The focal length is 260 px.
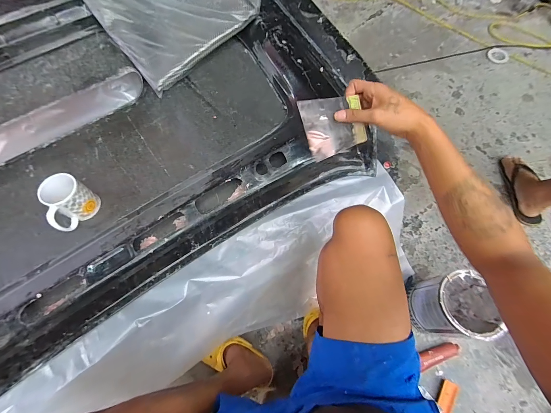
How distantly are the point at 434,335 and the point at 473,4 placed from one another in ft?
5.48

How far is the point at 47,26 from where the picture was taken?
0.69 metres

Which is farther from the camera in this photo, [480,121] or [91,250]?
[480,121]

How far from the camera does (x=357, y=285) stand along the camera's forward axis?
0.46 metres

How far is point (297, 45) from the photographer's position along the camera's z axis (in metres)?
0.76

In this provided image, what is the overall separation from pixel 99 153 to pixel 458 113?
1.35 metres

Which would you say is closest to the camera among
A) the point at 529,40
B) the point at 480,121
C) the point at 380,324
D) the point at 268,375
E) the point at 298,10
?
the point at 380,324

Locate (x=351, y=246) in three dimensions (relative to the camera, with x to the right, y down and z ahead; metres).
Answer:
(0.136, 0.071, 0.469)

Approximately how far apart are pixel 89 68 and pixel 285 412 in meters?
0.94

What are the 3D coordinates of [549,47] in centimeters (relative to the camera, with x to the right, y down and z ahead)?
(127.5, -74.0, 121.3)

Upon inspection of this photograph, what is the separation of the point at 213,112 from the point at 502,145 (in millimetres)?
1122

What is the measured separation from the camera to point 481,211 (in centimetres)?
37.1

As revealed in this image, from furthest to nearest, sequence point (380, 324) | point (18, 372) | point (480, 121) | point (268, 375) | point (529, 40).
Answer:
point (529, 40)
point (480, 121)
point (268, 375)
point (18, 372)
point (380, 324)

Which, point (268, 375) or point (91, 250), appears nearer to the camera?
point (91, 250)

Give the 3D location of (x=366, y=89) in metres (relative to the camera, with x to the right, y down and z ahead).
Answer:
(0.147, -0.190, 0.421)

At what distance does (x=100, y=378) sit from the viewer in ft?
1.84

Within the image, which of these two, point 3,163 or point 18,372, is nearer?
point 18,372

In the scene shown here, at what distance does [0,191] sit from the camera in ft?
2.19

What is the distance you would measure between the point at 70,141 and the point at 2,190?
0.648ft

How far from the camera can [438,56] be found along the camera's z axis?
125.9 cm

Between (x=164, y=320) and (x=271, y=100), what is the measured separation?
64.4 cm

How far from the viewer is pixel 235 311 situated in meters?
0.66

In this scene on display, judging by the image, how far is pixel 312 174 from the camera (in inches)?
27.68
